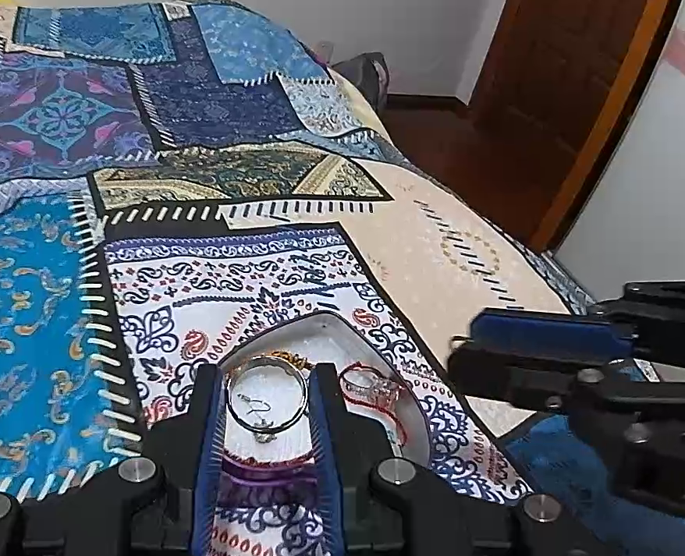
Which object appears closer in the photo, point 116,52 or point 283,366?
point 283,366

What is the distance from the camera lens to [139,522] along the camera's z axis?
0.066m

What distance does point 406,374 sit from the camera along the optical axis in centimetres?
26.8

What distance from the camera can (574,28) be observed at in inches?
60.85

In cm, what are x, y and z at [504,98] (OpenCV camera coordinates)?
(74.8, -78.5, 196.3)

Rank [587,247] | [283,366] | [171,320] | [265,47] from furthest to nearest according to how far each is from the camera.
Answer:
[587,247], [265,47], [171,320], [283,366]

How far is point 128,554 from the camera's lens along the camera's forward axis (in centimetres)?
5.8

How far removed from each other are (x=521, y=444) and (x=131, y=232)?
10.27 inches

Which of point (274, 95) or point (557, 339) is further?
point (274, 95)

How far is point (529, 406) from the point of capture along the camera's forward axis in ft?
0.429

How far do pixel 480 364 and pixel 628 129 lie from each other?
1210mm

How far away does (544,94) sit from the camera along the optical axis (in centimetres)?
175.8

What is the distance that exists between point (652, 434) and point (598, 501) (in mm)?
151

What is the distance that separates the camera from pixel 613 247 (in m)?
1.142

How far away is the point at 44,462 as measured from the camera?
0.168 meters

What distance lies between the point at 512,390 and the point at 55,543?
0.121 metres

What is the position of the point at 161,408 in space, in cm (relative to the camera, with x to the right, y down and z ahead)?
(-8.5, 6.3, 21.2)
